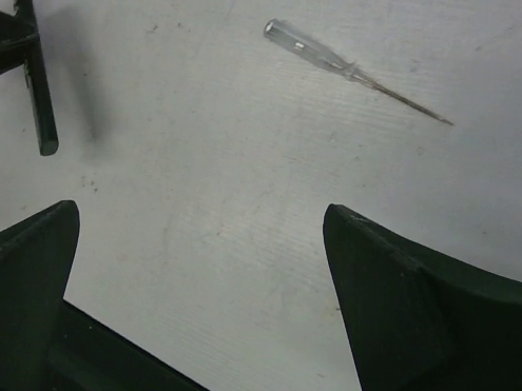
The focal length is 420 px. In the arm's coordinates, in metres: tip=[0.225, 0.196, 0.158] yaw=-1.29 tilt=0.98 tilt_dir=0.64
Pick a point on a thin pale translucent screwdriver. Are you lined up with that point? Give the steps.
Thin pale translucent screwdriver: pixel (278, 31)
Where the gripper would land, going straight down: (308, 193)
Gap right in the picture ≈ -0.020 m
Gap up in the picture ≈ 0.117 m
Picture right, in the arm's axes = (cos(yaw), sin(yaw)) = (cos(-1.29), sin(-1.29)) = (0.277, -0.961)
Picture up, in the arm's axes = (-sin(yaw), cos(yaw)) = (0.961, 0.277)
Move = gap right × picture right + gap up × picture up = -0.020 × (0.277, -0.961) + 0.117 × (0.961, 0.277) = (0.107, 0.052) m
Goal = tip + move = (0.225, 0.196) + (0.107, 0.052) = (0.332, 0.248) m
Length of the move = √(0.107² + 0.052²) = 0.119 m
Lined up (within 0.02 m)? 0.119 ≥ 0.02, so no
